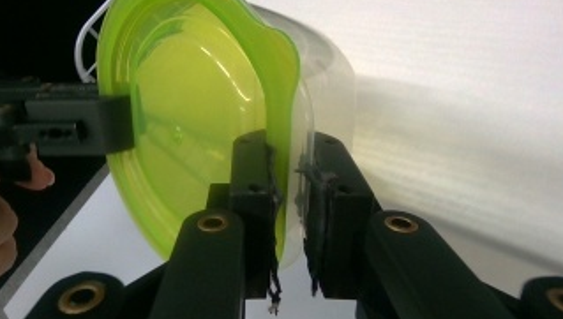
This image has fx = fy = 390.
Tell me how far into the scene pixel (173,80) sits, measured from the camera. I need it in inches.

6 inches, roughly.

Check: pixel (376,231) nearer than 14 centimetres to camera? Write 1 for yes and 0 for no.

1

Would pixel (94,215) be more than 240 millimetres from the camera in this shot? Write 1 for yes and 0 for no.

1

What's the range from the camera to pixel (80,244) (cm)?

I'd estimate 51 centimetres.

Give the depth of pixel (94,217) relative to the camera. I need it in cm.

I'd estimate 53 centimetres.

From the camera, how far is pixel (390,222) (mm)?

Depth: 74 millimetres.

